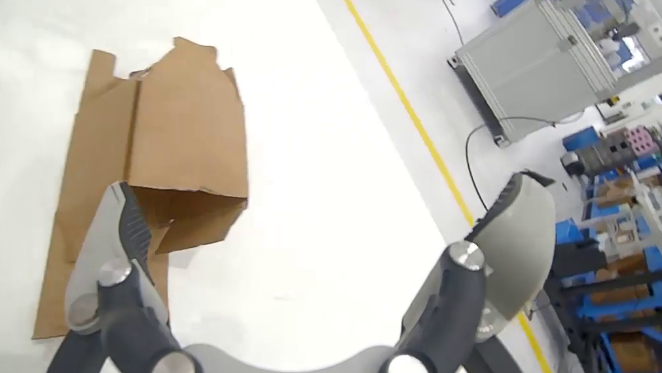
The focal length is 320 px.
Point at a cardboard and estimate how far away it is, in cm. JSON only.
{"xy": [165, 130], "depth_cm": 21.5}
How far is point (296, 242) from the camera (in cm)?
33.0
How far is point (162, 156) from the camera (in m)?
0.207
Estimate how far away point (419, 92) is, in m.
2.314
